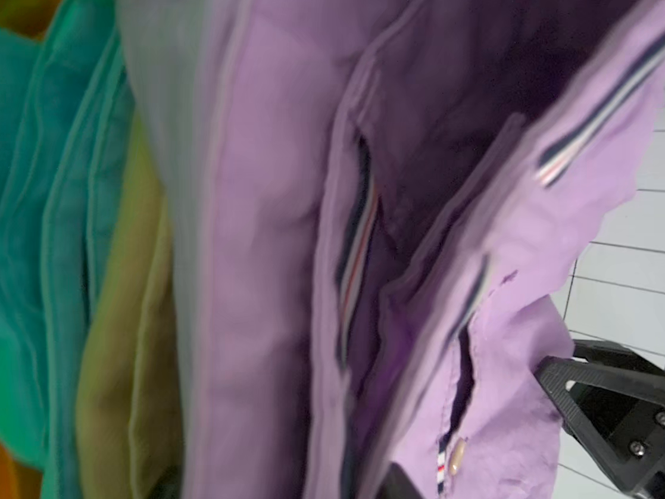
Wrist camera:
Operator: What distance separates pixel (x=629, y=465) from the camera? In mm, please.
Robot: 239
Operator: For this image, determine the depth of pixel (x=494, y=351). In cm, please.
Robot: 24.4
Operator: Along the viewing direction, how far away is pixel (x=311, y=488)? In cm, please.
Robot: 7.5
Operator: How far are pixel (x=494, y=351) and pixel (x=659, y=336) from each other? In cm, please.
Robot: 56.7
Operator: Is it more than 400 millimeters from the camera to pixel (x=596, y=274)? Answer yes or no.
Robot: yes
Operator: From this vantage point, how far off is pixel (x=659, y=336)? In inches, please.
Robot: 26.2
